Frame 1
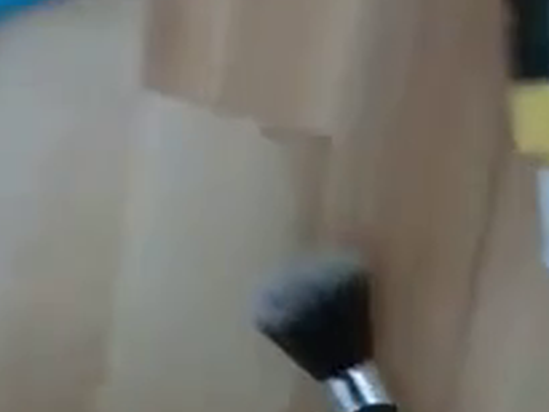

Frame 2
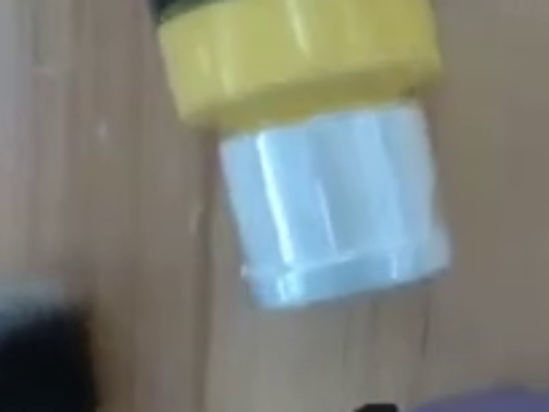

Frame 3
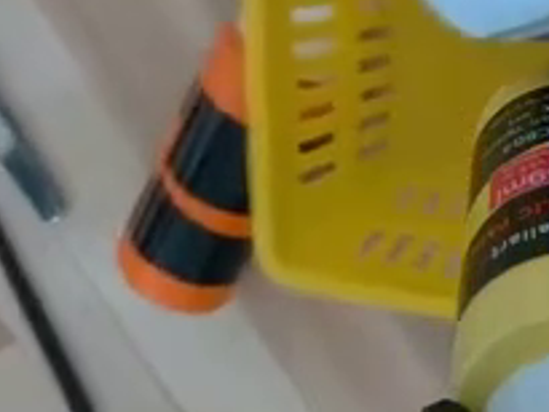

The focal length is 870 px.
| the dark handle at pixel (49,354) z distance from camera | 12 in |
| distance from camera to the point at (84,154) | 11 in |
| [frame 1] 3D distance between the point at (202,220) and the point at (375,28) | 2 in |
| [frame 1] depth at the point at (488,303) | 7 in |
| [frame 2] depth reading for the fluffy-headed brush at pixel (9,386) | 6 in |
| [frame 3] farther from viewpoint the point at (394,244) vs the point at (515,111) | the point at (394,244) |
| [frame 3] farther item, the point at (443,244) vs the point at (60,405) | the point at (60,405) |
